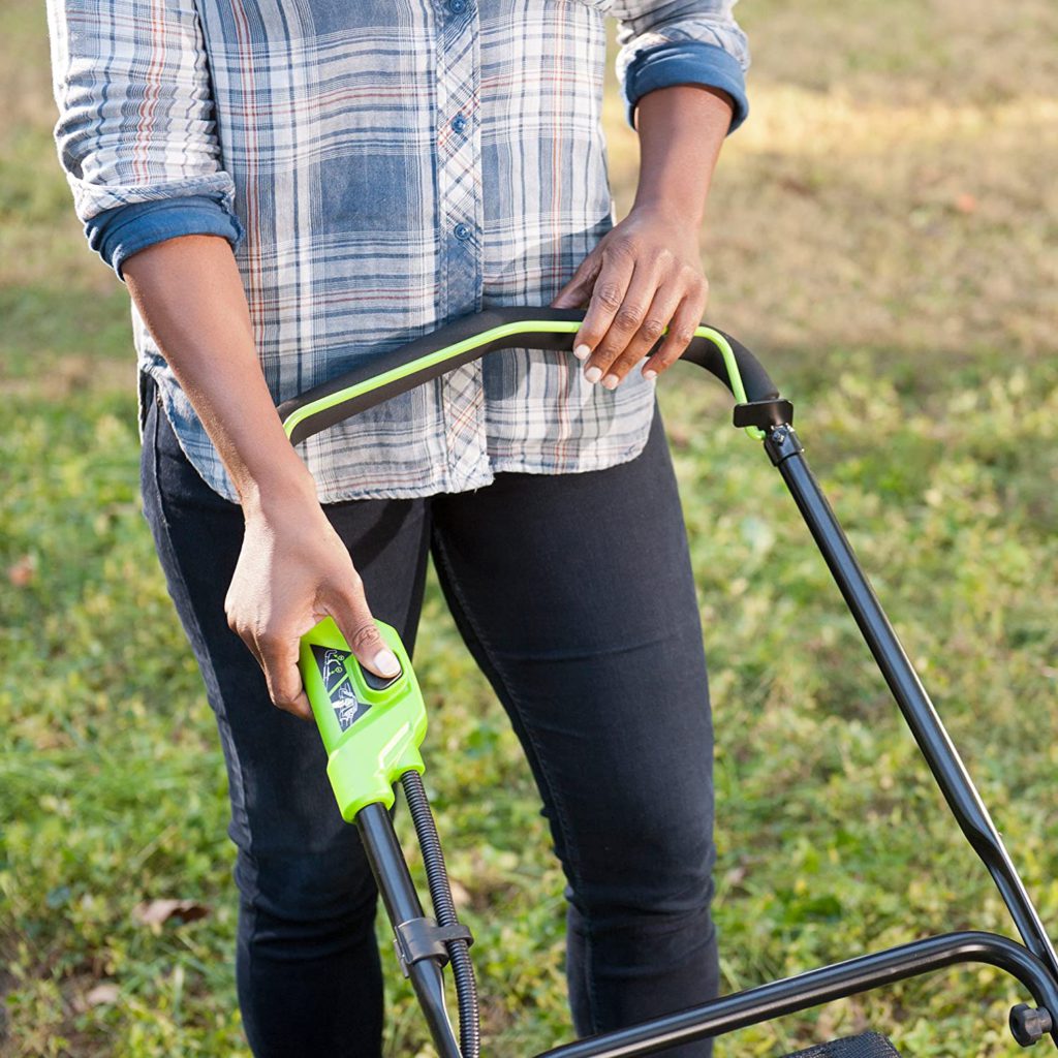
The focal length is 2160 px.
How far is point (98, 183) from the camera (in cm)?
172.0
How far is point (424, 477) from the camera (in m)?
1.903
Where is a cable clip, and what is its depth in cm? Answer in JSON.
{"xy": [427, 940], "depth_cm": 153.2}
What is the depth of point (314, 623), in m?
1.678
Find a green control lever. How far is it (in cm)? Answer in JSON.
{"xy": [362, 716], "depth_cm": 165.6}
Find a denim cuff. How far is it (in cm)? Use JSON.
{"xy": [159, 224], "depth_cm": 170.3}
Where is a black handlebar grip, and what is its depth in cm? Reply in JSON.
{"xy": [465, 332], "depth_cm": 182.9}
